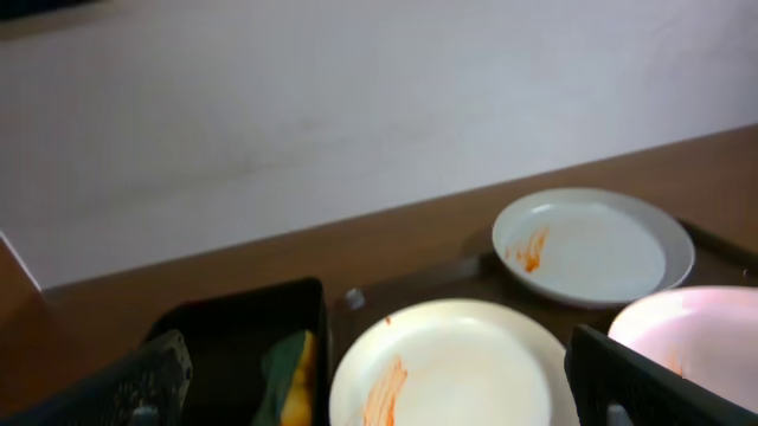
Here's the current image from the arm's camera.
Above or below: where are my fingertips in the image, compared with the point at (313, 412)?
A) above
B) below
A)
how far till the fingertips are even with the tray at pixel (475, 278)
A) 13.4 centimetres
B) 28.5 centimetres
B)
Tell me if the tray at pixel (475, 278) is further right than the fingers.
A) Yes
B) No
A)
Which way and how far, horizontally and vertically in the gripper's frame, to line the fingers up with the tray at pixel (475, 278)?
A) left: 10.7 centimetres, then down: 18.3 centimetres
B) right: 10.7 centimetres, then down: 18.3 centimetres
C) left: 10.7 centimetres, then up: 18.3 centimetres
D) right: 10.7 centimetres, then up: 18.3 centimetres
B)
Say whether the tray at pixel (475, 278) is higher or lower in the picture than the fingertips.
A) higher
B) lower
A)
